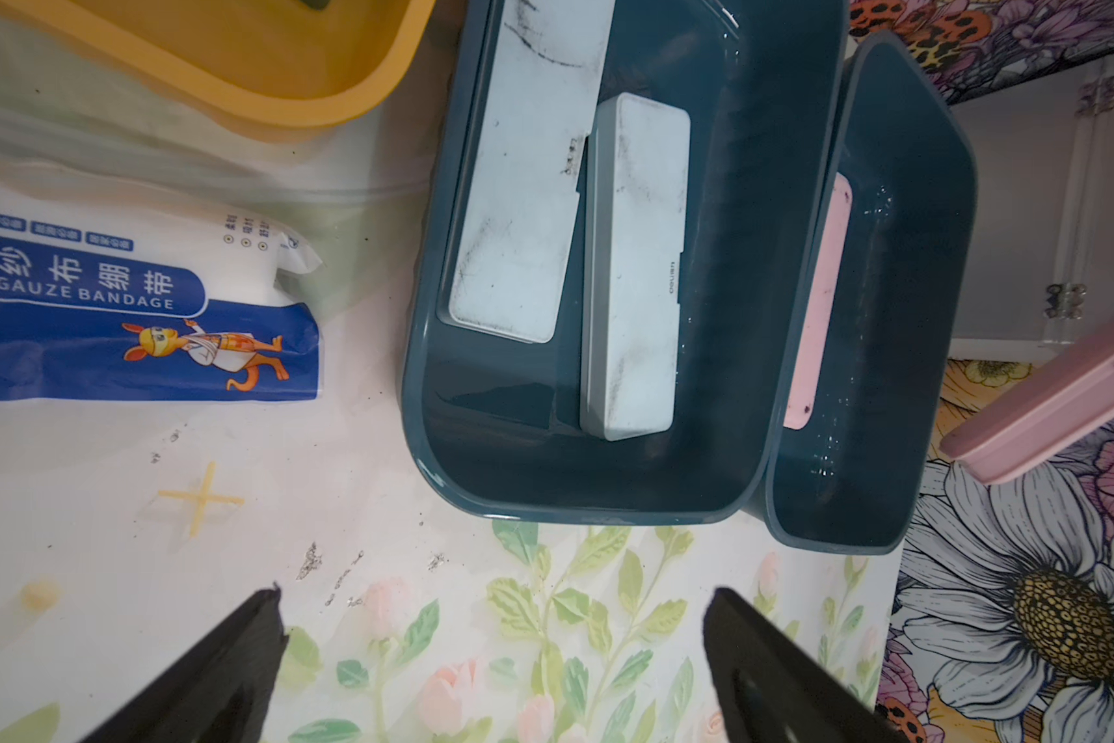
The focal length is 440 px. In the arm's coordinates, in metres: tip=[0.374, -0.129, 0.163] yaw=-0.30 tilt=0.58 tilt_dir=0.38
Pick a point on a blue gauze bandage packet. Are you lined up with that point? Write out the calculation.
Blue gauze bandage packet: at (72, 284)
Where the gripper would land: (366, 439)
Gap right in the picture: about -0.099 m
Gap up in the picture: about 0.070 m
Picture right, in the arm's axes = (cos(yaw), sin(yaw)) = (cos(-0.30), sin(-0.30)) = (0.955, -0.296)
Picture up, in the arm's axes = (-sin(yaw), cos(yaw)) = (0.296, 0.955)
Move = gap right * picture right + gap up * picture up = -0.099 * (0.955, -0.296) + 0.070 * (0.296, 0.955) = (-0.074, 0.096) m
New position = tip + move = (0.374, -0.129) + (-0.074, 0.096) = (0.300, -0.033) m
Length of the move = sqrt((-0.074)^2 + 0.096^2) = 0.121 m
Lined up (within 0.02 m)? 0.121 >= 0.02, so no
